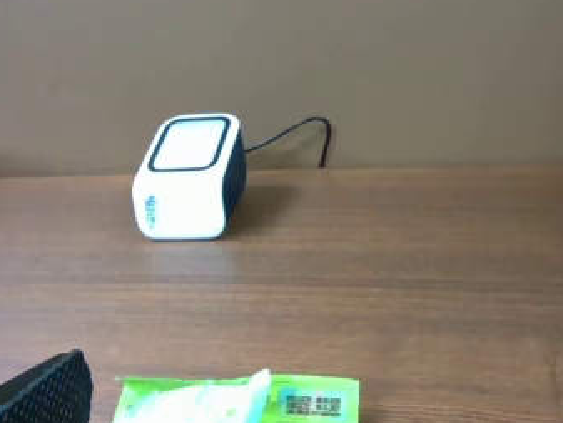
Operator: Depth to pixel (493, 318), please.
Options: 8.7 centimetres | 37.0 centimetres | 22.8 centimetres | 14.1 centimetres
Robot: 37.0 centimetres
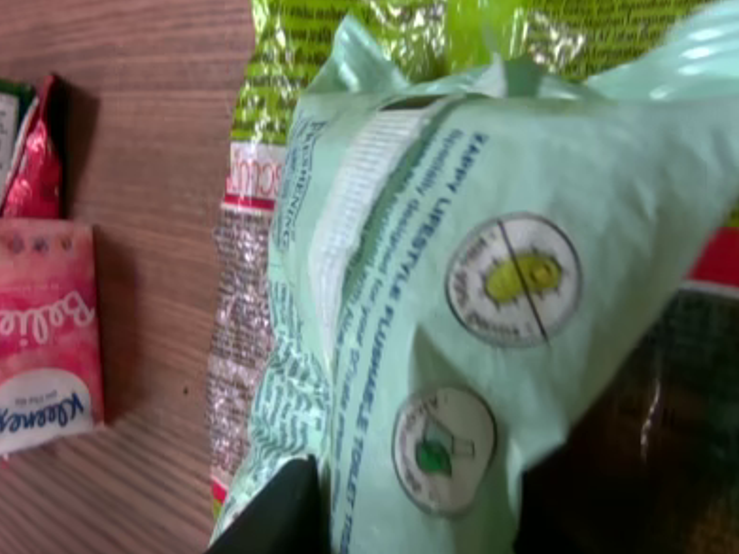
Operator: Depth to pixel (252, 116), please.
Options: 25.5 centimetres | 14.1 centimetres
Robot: 14.1 centimetres
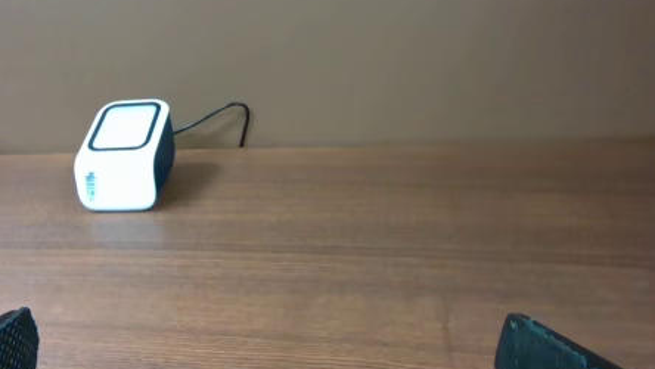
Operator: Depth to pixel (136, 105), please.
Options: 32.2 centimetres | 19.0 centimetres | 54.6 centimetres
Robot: 54.6 centimetres
